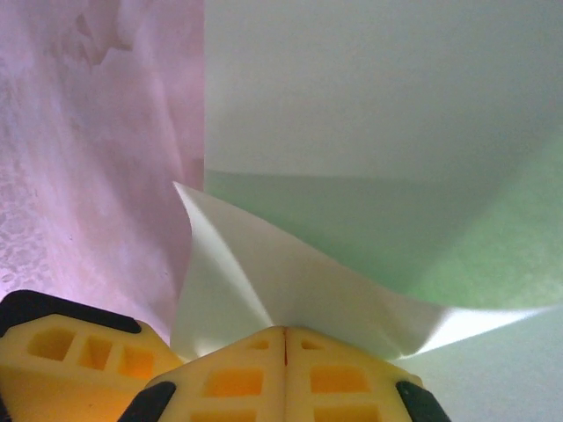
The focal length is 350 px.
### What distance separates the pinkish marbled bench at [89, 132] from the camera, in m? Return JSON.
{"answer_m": 0.156}

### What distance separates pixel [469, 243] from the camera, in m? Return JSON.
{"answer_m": 0.061}

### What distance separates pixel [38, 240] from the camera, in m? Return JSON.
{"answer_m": 0.259}

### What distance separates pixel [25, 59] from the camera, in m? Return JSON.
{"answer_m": 0.191}

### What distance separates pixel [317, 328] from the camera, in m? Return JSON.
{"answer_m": 0.087}

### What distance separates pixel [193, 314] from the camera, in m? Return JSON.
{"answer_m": 0.128}

